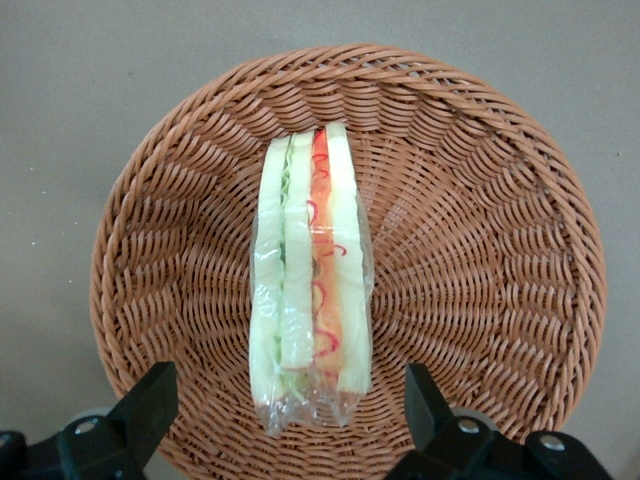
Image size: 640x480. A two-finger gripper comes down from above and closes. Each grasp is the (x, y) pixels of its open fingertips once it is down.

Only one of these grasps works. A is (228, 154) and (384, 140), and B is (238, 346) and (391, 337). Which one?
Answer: B

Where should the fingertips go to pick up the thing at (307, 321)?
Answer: [[236, 329], [388, 301]]

